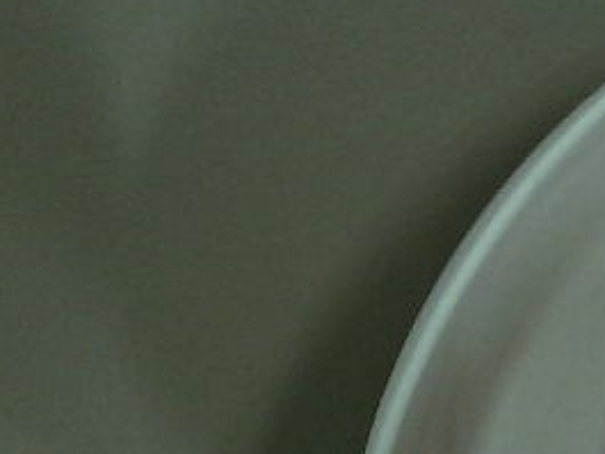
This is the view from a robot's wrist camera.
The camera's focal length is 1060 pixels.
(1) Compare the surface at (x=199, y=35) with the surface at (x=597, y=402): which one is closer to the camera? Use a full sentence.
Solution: Between the surface at (x=199, y=35) and the surface at (x=597, y=402), the one more in the foreground is the surface at (x=199, y=35).
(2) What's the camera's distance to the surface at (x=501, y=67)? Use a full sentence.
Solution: The camera is separated from the surface at (x=501, y=67) by 190 millimeters.
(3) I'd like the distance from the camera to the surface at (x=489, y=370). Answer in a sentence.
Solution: The camera's distance to the surface at (x=489, y=370) comes out to 196 millimeters.
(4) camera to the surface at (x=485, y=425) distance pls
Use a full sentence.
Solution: The surface at (x=485, y=425) has a depth from the camera of 198 millimeters.
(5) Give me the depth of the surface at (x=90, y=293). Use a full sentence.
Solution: In camera coordinates, the surface at (x=90, y=293) has a depth of 181 millimeters.
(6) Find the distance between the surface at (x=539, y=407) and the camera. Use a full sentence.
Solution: The distance from the camera to the surface at (x=539, y=407) is 200 millimeters.
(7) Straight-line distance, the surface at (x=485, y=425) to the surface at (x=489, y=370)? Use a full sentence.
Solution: As the crow flies, the surface at (x=485, y=425) to the surface at (x=489, y=370) is 11 millimeters.
